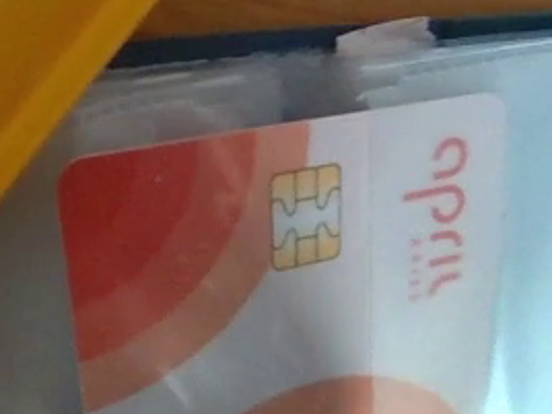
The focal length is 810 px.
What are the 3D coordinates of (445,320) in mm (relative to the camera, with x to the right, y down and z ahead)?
(21, 14, 105)

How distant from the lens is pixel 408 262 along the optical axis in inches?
3.91

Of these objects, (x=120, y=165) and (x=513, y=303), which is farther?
(x=513, y=303)

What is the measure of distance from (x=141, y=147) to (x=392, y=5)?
41 millimetres

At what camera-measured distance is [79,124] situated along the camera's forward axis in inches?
3.30

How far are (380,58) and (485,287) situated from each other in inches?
1.28

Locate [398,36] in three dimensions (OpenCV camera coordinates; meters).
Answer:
(0.015, -0.021, 0.102)

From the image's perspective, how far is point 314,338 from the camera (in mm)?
97

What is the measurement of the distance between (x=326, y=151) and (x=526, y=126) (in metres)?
0.029

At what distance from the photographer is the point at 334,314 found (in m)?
0.097

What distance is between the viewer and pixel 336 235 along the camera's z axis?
0.094 m

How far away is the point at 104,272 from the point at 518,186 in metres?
0.054

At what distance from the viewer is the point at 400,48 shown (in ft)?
0.327

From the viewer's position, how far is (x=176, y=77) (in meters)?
0.089

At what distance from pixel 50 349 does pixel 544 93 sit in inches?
2.65

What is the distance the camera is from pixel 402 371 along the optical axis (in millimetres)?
104

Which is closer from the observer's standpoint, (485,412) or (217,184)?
(217,184)

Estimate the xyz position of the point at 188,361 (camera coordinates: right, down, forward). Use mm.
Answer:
(-10, 18, 92)

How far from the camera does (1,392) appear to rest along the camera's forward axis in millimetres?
88

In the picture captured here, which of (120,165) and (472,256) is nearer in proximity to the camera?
(120,165)
